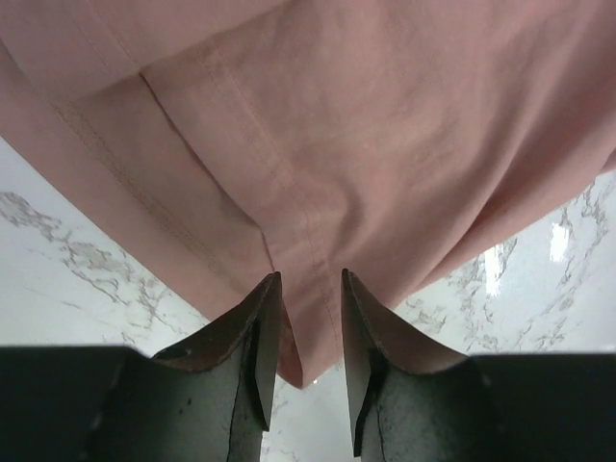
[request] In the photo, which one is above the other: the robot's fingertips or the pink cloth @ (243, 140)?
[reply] the pink cloth @ (243, 140)
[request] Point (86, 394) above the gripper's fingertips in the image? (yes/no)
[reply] no
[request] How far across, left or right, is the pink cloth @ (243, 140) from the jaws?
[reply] left by 2.6 cm
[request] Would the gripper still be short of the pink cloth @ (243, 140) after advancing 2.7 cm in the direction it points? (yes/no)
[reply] yes
